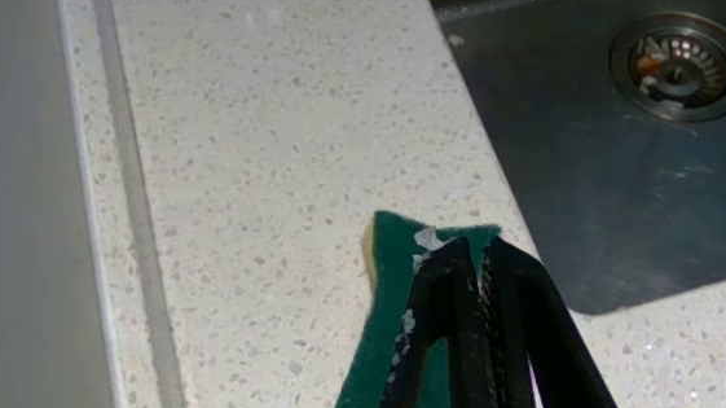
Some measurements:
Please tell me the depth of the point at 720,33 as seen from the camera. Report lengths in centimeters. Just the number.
69.5
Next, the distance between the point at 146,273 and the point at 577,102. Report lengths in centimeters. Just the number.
45.2
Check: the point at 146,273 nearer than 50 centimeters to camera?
yes
